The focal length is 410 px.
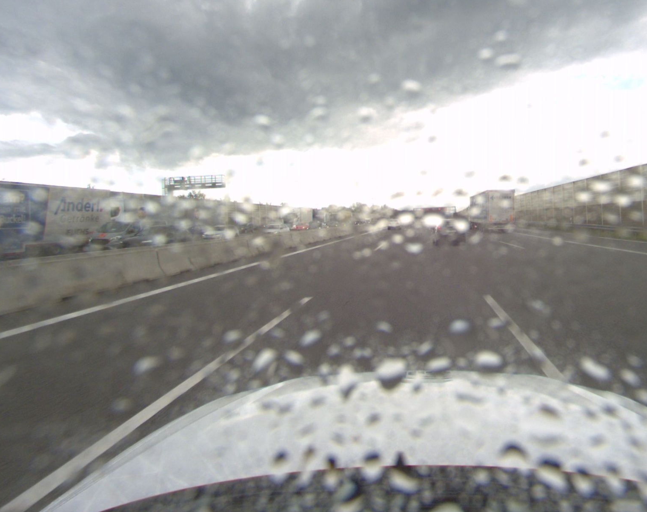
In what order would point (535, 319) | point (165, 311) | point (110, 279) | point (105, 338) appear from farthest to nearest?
point (110, 279)
point (165, 311)
point (105, 338)
point (535, 319)

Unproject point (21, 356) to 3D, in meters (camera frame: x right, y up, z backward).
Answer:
(-3.40, -1.11, -5.87)

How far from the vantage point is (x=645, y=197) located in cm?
2956

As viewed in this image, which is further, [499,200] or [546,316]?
[499,200]

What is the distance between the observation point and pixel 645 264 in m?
10.8

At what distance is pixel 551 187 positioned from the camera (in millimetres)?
53932

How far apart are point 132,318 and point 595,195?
1809 inches

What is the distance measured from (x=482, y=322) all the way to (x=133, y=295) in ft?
24.5

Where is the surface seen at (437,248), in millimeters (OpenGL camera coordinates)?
(5843, 355, -20176)

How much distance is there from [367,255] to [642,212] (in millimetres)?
28107

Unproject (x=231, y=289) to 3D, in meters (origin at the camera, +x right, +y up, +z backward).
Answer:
(-1.92, -0.69, -10.09)

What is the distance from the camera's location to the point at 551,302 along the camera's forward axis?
21.8 feet

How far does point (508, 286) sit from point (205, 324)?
19.2 feet

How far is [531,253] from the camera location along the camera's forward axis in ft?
50.8

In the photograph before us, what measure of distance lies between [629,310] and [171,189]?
2502 inches

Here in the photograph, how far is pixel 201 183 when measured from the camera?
61.6 meters

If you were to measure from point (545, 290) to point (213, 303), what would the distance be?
6.41 metres

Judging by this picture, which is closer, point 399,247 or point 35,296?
point 35,296

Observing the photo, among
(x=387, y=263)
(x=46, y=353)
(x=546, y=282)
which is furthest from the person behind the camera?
(x=387, y=263)

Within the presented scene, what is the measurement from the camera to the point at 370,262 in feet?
48.4

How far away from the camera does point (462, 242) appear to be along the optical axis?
20.3 m

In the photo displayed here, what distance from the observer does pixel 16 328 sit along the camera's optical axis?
24.6 ft

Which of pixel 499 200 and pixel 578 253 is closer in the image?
pixel 578 253
